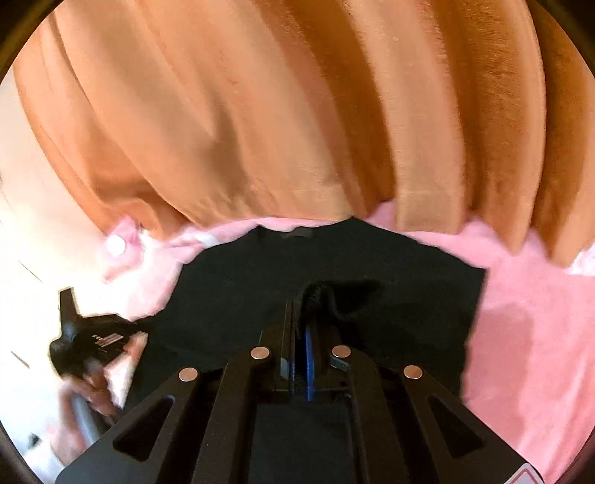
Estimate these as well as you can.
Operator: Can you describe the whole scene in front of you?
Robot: A black garment lies on a pink cloth, with orange-brown fabric hanging in folds behind it. My dark gripper reaches in from the bottom of the view and is at the garment, where some of the fabric is bunched up. On the left, a hand is holding a black device near the garment's edge.
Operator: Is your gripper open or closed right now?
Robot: Closed, or nearly so.
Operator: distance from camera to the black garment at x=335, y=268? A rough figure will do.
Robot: 26 centimeters
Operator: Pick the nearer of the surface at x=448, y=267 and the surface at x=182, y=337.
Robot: the surface at x=448, y=267
